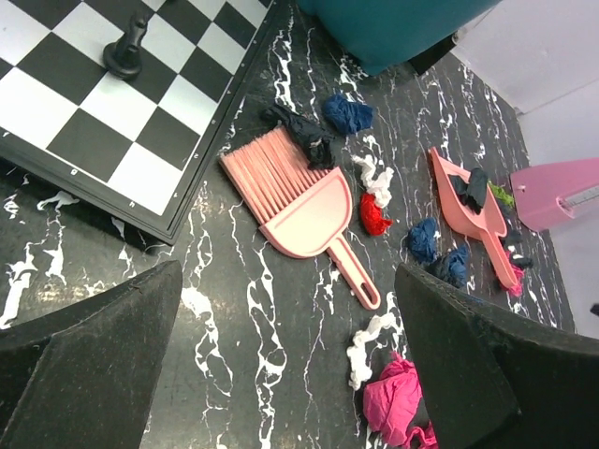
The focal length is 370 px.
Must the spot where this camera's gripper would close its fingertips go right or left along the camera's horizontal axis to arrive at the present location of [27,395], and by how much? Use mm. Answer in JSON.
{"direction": "left", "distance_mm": 45}

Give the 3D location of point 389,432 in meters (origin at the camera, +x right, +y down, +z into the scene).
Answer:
(0.079, 0.168, 0.297)

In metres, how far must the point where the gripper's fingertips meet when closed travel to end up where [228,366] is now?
0.135

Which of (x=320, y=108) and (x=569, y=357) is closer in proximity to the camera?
(x=569, y=357)

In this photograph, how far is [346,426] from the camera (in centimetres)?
30.0

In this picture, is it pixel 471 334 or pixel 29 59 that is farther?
pixel 29 59

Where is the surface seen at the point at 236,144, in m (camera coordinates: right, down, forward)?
(-0.048, -0.071, 0.312)

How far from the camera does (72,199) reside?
220 mm

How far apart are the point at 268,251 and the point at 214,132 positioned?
0.334ft

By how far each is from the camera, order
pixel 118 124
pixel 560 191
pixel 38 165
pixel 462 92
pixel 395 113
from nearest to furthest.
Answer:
pixel 38 165 < pixel 118 124 < pixel 395 113 < pixel 560 191 < pixel 462 92

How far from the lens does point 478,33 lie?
68.6 cm

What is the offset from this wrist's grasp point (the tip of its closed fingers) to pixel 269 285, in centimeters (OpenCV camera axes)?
(-1.7, 2.8, 14.2)

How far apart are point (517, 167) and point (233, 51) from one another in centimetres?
68.9

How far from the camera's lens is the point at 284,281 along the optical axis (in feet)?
0.991

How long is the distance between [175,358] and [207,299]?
4.3 centimetres

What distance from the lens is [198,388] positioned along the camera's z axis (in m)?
0.235

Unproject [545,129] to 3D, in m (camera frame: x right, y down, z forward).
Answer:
(0.599, -0.233, 0.859)

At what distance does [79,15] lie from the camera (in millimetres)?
233

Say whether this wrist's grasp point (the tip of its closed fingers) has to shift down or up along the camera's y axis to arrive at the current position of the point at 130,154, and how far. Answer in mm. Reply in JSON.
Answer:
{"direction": "up", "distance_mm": 64}

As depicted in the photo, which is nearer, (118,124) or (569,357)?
(569,357)

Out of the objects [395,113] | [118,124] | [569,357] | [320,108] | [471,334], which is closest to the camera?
[569,357]

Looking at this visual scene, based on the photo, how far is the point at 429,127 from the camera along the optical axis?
1.813 feet

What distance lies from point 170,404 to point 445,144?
52.7 centimetres

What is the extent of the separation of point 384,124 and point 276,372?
0.338 metres

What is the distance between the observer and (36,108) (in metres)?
0.203

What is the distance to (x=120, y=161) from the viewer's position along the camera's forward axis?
8.82 inches

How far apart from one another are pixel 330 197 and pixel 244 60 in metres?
0.146
